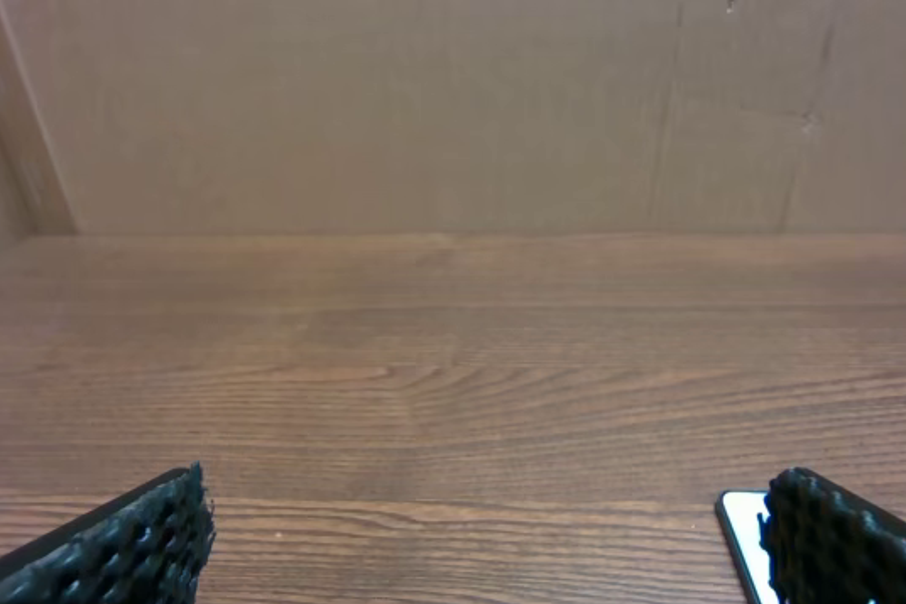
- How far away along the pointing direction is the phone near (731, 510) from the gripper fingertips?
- Still 13.3 cm.
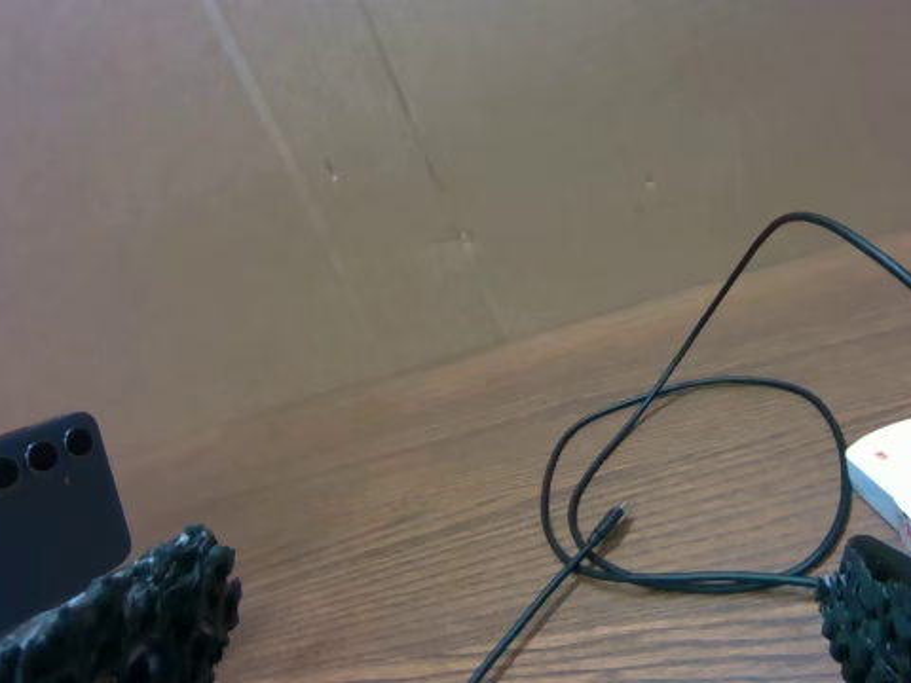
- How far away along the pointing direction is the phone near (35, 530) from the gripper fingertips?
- Still 12.4 cm.
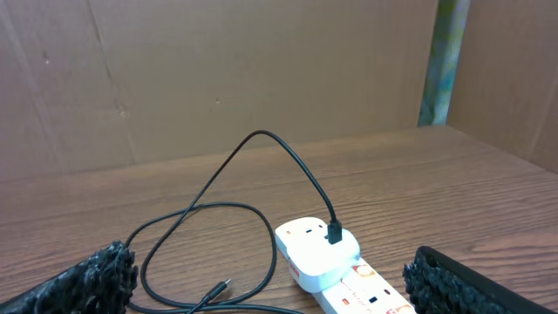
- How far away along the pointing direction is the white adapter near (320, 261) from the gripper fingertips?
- Still 12.7 cm.
